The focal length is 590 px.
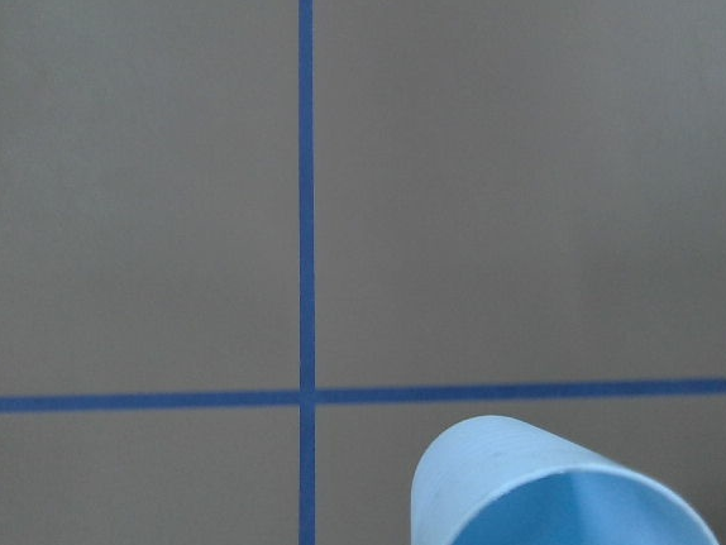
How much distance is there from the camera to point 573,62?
41.5cm

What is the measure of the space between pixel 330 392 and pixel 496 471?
0.682 feet

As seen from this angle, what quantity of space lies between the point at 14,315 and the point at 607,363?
38.9 cm

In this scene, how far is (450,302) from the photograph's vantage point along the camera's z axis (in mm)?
384

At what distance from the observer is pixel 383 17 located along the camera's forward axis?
429 millimetres

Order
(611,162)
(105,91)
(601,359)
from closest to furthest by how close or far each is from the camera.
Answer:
1. (601,359)
2. (611,162)
3. (105,91)

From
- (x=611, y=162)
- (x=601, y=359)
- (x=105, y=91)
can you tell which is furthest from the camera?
(x=105, y=91)

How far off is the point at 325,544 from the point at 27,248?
278mm

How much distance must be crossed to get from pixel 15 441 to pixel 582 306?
374 millimetres

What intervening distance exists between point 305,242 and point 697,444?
0.28 m

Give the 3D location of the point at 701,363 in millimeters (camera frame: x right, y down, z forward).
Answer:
(215, 58, 368)

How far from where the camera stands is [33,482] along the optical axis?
1.223 ft

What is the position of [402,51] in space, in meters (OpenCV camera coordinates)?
(0.029, -0.159, 0.423)

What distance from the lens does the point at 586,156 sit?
0.40 metres

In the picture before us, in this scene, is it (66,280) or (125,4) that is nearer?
(66,280)

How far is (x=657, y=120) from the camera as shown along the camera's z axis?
15.87 inches

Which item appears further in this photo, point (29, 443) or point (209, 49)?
point (209, 49)

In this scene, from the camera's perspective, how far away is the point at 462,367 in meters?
0.38

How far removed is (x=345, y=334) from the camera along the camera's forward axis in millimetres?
383

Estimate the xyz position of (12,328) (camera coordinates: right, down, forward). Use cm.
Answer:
(-23.2, 3.7, 39.4)

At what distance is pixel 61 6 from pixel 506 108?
0.34 metres

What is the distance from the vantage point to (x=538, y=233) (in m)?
0.39

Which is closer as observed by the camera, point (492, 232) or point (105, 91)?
point (492, 232)
